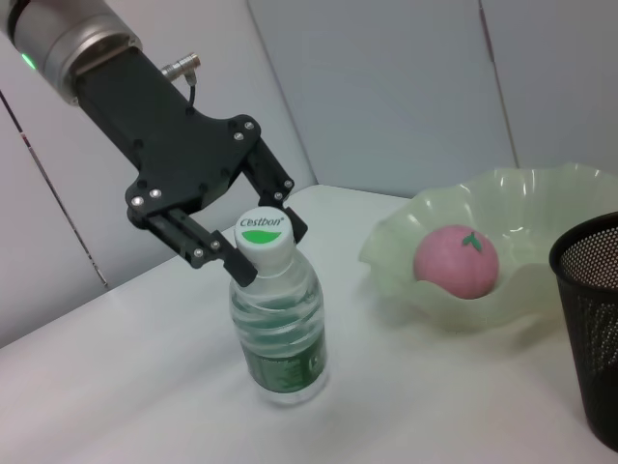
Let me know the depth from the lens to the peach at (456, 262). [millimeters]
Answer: Around 451 mm.
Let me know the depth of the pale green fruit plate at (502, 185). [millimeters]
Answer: Around 550 mm.
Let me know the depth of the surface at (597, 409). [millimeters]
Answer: Around 306 mm.
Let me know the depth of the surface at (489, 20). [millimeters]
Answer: Around 524 mm.
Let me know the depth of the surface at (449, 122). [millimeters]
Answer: Around 624 mm.
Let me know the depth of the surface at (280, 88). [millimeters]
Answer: Around 881 mm.
